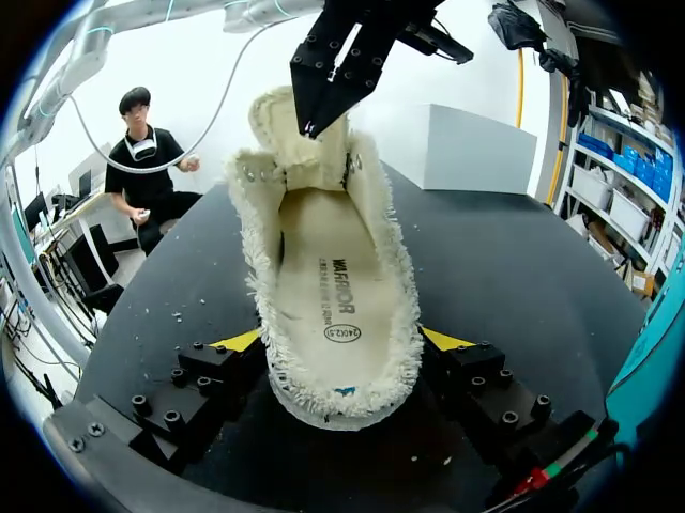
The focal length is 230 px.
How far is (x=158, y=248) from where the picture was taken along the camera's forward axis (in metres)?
0.212

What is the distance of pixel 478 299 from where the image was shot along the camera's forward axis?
0.149 meters

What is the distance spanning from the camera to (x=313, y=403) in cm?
6.5

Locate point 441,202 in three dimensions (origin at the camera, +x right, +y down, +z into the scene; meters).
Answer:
(0.143, -0.073, 0.298)

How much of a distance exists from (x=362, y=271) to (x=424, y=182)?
0.254m

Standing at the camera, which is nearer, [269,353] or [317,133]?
[269,353]

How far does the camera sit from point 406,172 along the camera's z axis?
384 mm

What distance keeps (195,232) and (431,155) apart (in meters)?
0.351

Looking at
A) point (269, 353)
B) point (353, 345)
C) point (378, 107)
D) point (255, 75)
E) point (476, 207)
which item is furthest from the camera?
point (255, 75)

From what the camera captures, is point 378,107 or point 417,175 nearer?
point 417,175

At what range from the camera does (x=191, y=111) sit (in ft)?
3.448

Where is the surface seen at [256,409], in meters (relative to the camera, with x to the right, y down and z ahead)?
(-0.044, 0.081, 0.089)

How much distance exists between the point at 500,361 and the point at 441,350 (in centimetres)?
2.6

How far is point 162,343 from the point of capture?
4.43 inches

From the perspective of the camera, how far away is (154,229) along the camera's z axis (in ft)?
2.931

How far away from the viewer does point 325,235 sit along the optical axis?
6.52 inches

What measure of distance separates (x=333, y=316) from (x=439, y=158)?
310 mm

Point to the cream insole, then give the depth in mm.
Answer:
(334, 284), 134 mm
